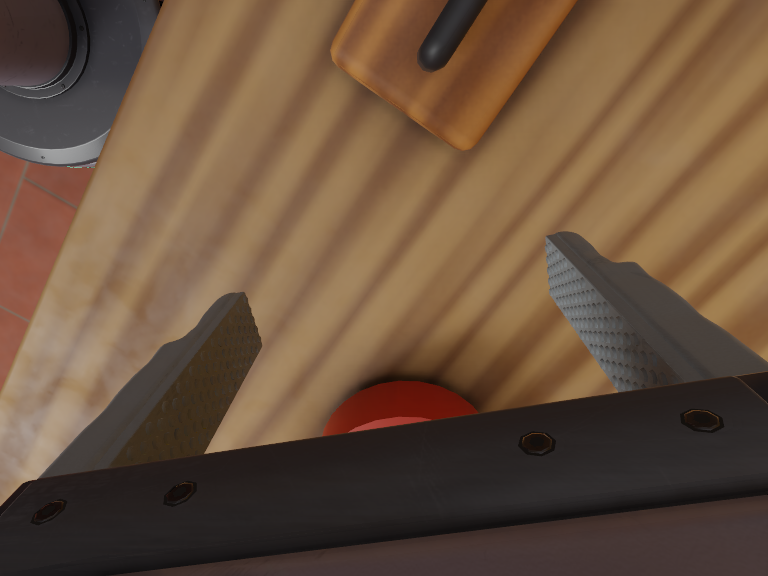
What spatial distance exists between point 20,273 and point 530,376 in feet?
4.272

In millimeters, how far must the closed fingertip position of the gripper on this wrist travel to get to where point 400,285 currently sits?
100

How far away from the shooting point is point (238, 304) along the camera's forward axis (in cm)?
17.9

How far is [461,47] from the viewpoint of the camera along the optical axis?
213mm

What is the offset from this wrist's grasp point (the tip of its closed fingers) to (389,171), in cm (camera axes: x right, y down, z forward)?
(-0.2, -6.3, 7.6)

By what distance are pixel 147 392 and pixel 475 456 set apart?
3.66 inches

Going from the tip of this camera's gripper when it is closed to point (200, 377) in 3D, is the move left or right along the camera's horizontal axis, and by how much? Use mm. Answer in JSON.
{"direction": "left", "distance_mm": 57}

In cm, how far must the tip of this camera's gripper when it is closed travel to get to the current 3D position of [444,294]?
10.5

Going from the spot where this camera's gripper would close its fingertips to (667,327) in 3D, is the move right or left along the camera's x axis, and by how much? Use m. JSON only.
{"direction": "right", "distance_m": 0.054}

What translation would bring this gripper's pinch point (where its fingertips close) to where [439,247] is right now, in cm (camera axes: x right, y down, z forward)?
(2.6, -2.4, 9.0)

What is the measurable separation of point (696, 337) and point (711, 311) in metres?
0.225

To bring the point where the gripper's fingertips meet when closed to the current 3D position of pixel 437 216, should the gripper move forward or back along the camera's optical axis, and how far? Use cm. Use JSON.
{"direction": "forward", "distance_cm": 8.4}

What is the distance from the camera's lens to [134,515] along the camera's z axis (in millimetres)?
69

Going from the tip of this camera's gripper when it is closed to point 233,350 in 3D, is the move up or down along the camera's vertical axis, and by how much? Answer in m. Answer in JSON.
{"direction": "down", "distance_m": 0.019}

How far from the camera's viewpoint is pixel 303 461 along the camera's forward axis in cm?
7.2

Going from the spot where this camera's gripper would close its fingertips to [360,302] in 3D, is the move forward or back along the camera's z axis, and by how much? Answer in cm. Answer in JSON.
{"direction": "forward", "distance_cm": 10.4}

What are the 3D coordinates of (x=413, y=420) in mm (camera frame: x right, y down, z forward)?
(16, 70, 264)

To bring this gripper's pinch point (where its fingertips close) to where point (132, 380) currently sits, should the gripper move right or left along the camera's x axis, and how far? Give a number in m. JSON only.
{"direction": "left", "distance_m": 0.072}

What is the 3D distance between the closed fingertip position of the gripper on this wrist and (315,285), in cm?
11.0

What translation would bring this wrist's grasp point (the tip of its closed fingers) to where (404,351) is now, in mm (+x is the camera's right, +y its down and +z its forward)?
(8, 36, 115)
